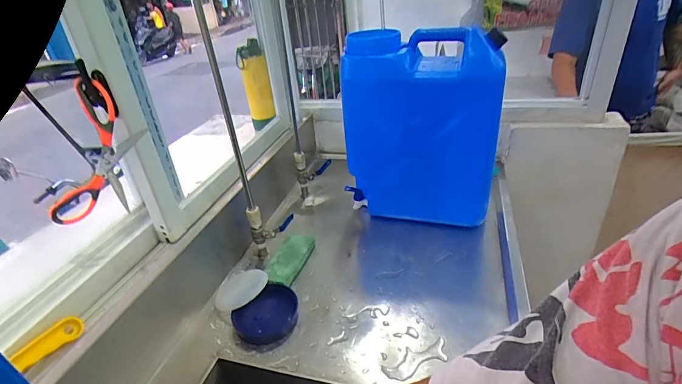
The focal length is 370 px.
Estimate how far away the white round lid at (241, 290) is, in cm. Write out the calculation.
Edge pixels: (216, 308), (263, 271)
Actual span ≈ 12.0 cm
Apparent span = √((263 - 216)² + (308 - 271)²) = 60 px
Distance = focal length × actual span / apparent span = 370 × 12.0 / 60 = 74.0 cm
